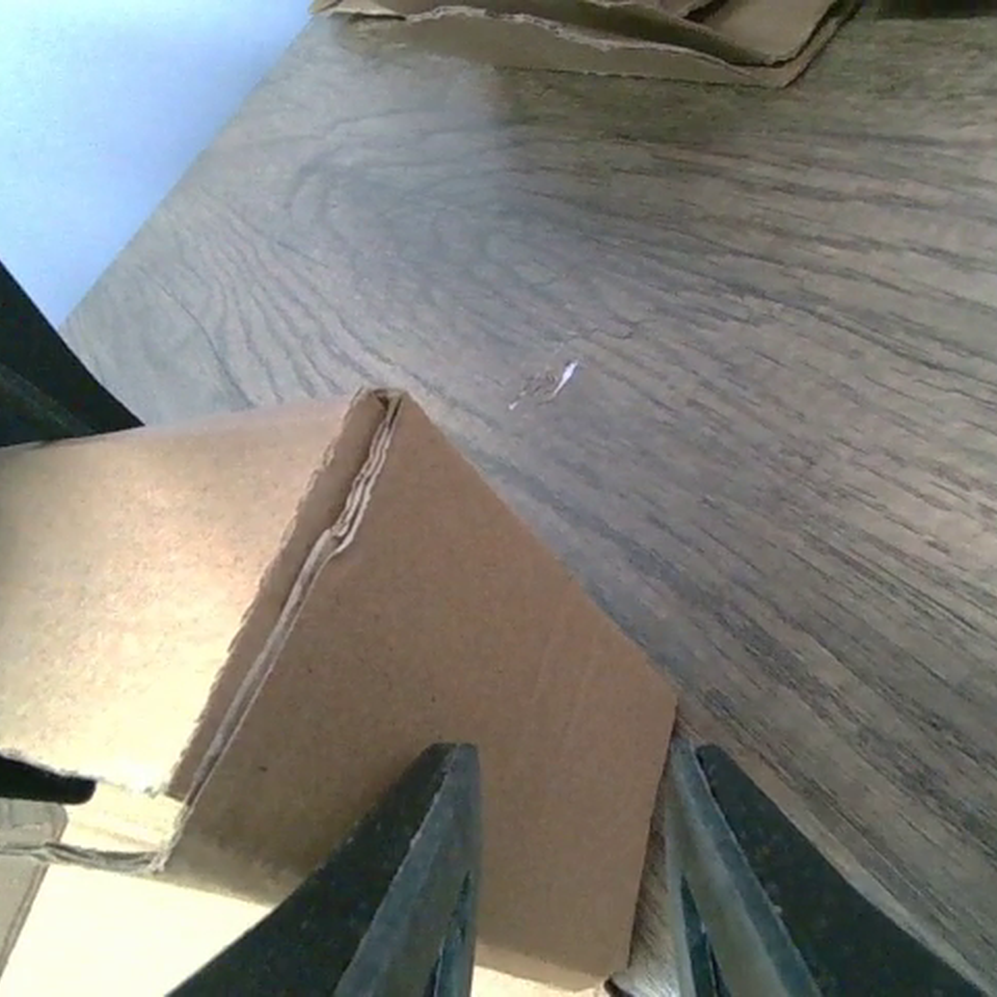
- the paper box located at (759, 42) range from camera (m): 0.231
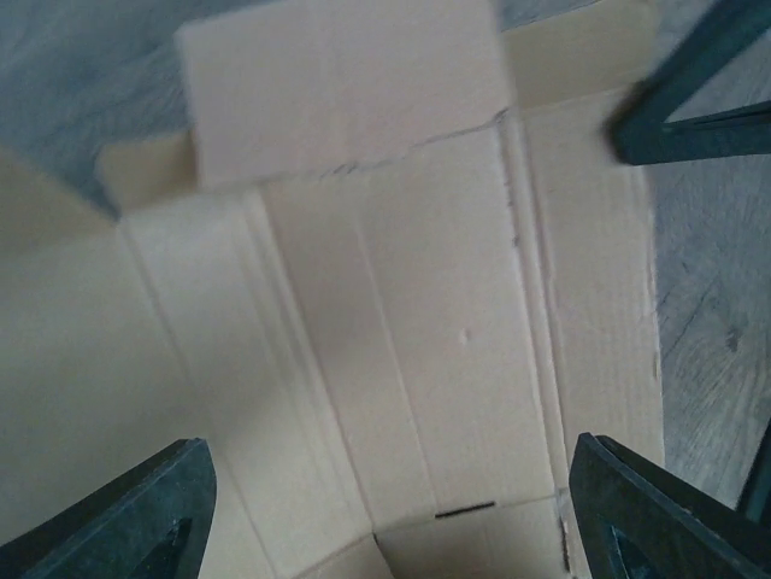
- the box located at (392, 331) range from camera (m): 0.188
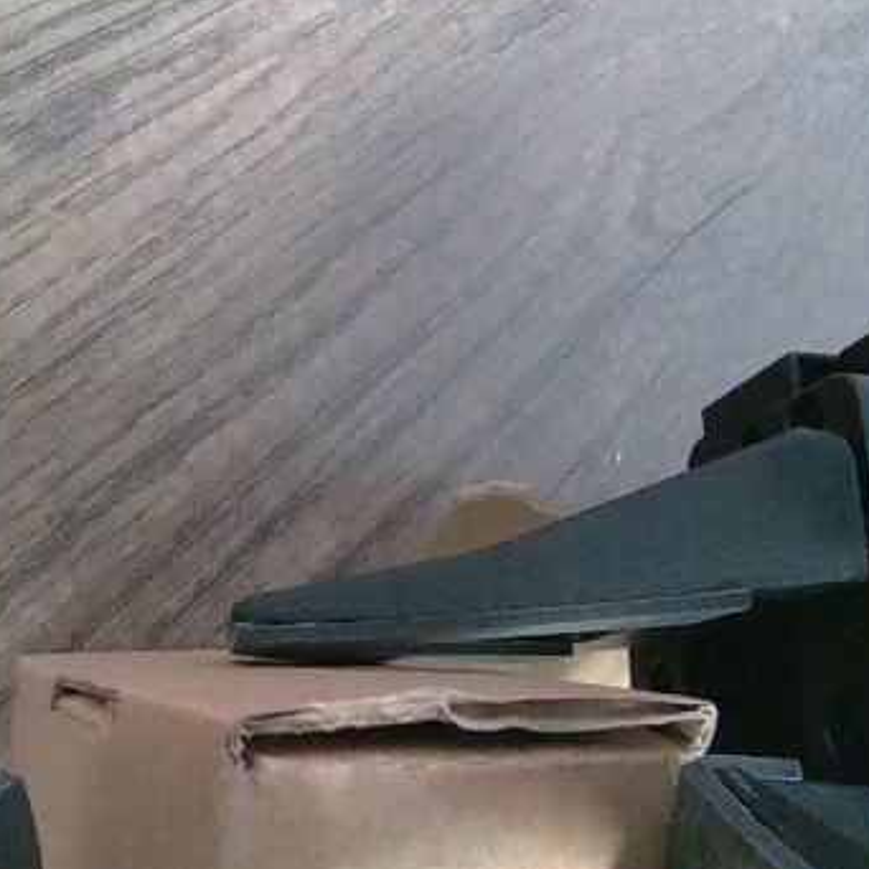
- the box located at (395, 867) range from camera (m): 0.086
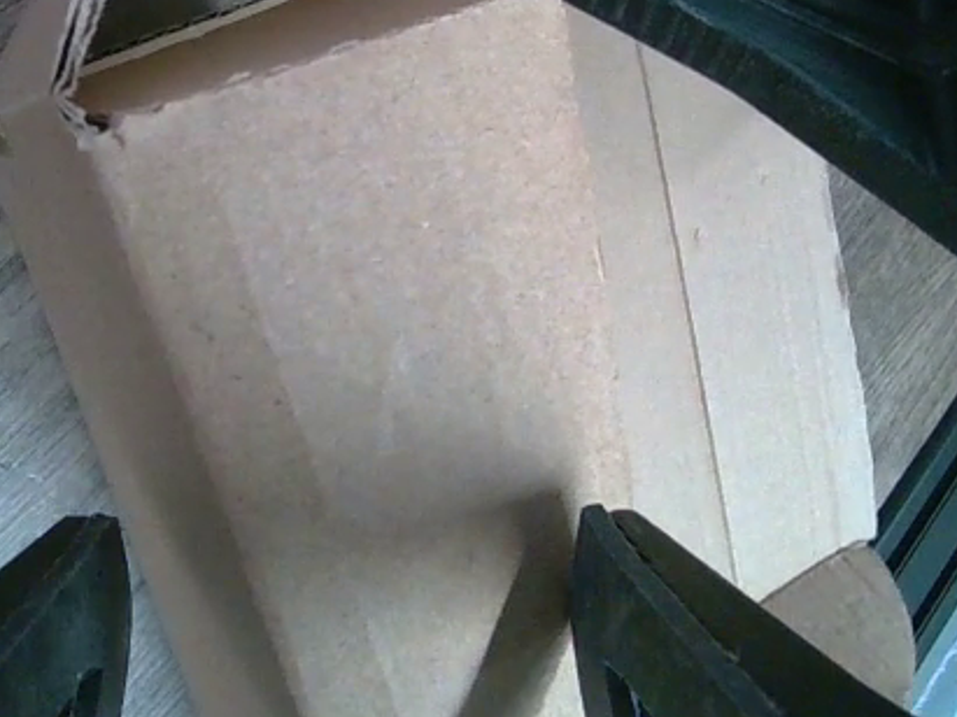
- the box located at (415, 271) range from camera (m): 0.077
